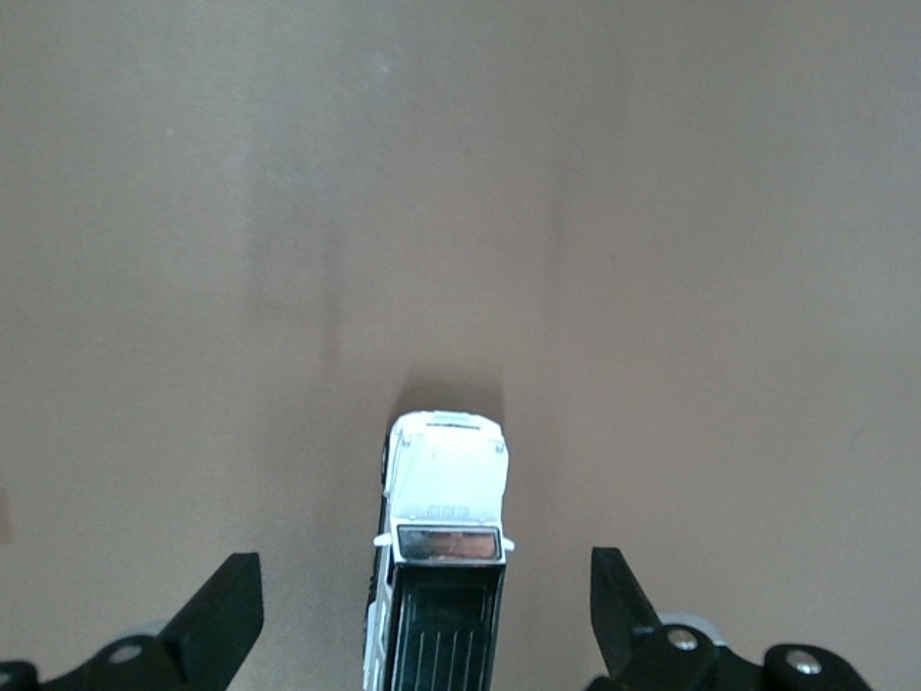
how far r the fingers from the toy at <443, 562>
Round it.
5 centimetres
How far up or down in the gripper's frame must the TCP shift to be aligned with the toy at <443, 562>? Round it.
down 2 centimetres
